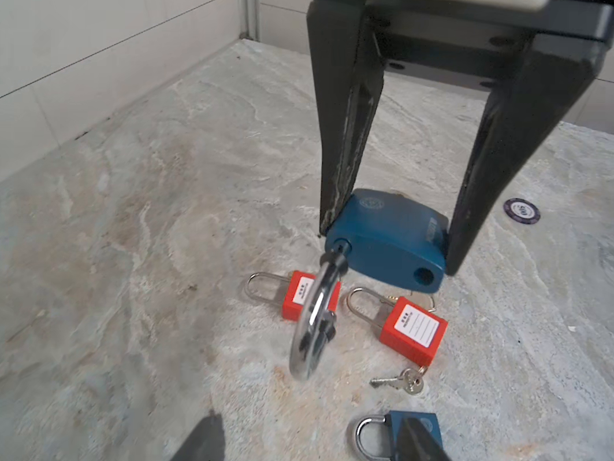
Measuring distance in pixels from the image's bottom edge, which of the blue padlock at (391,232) or the key at (410,380) is farther?
=> The blue padlock
Suppose both were swapped for identical balls at the same spots. Which ball would appear tinier, the key at (410,380) or the blue padlock?
=> The key
Going to the key at (410,380) and then back again, does the gripper move leftward first, in the camera's view?
=> No
Scanning the photo from top to bottom, do you reach the blue padlock after the key at (410,380)?
=> No
